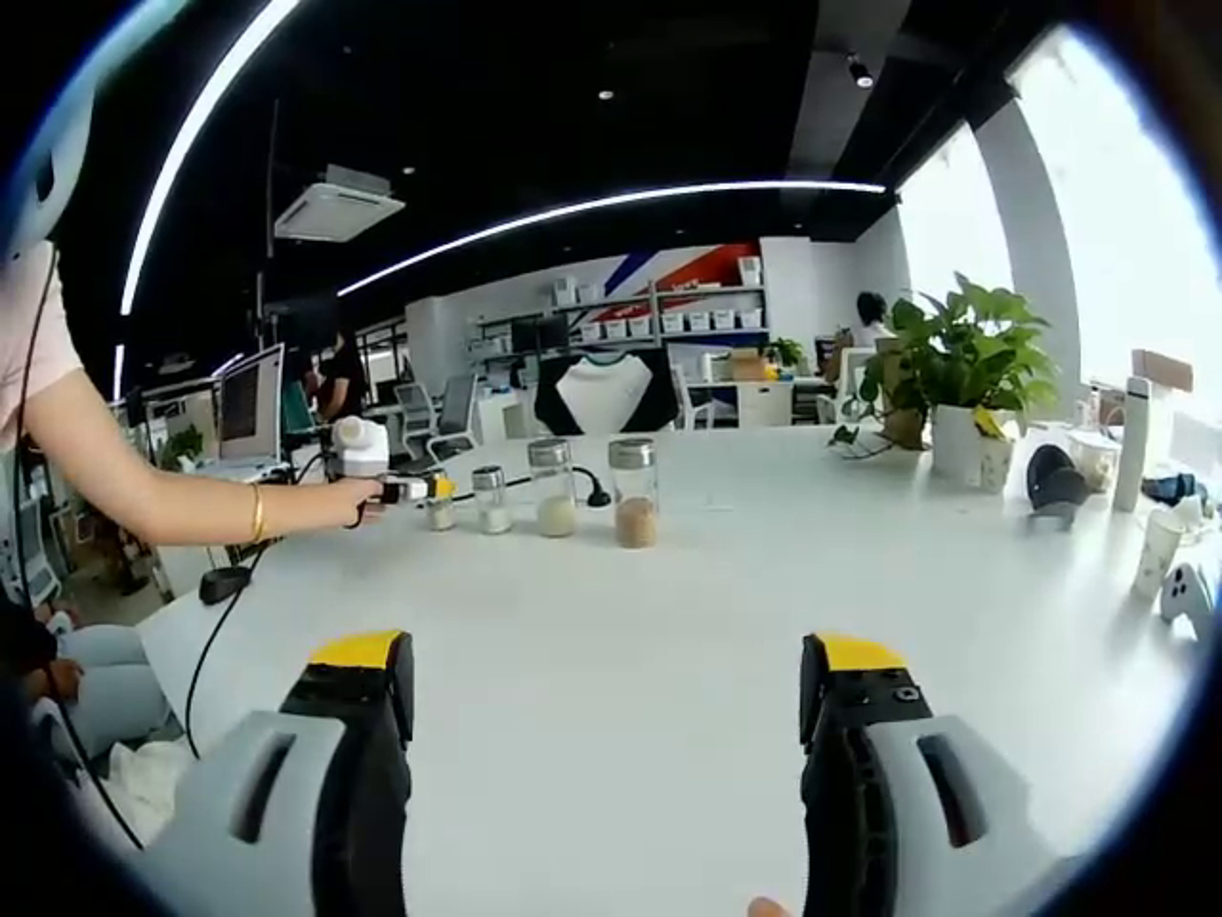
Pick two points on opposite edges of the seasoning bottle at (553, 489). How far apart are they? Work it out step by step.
Physical size ≈ 12.3 cm
Edges: (547, 441), (560, 535)
Size in pixels = √((560 - 547)² + (535 - 441)²) = 95 px
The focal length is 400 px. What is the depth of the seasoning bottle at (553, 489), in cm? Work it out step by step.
Depth = focal length · physical size / size in pixels = 400 · 12.3 / 95 = 51.8 cm
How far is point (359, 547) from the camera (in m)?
0.512
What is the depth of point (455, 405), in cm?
232.5
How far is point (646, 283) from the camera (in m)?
4.950
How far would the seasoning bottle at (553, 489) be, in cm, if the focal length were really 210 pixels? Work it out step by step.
Depth = focal length · physical size / size in pixels = 210 · 12.3 / 95 = 27.2 cm
